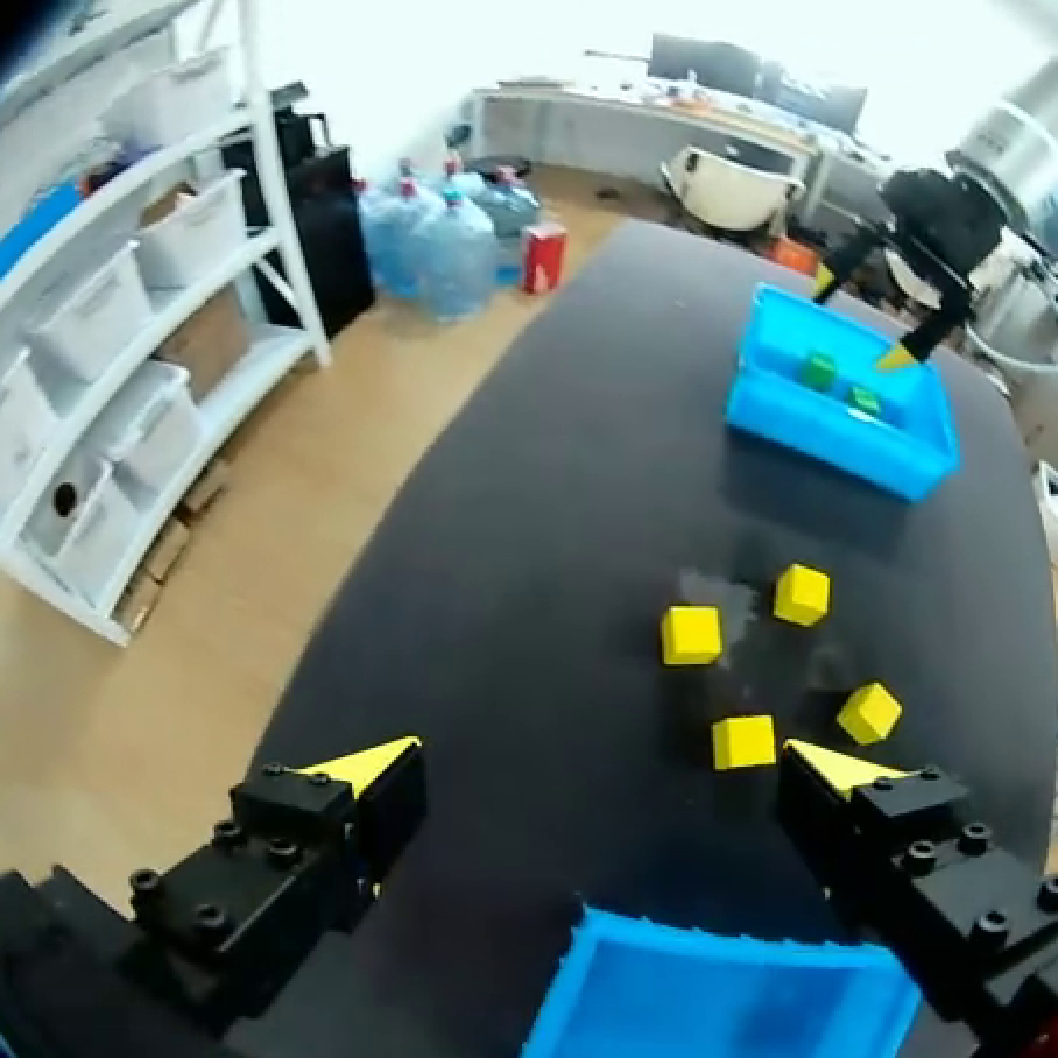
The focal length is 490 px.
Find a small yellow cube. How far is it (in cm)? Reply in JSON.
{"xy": [688, 628], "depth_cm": 30.5}
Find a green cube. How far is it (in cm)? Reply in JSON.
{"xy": [819, 374], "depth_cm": 44.9}
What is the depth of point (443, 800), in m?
0.264
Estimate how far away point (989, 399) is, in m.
0.558
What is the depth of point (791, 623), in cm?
34.7
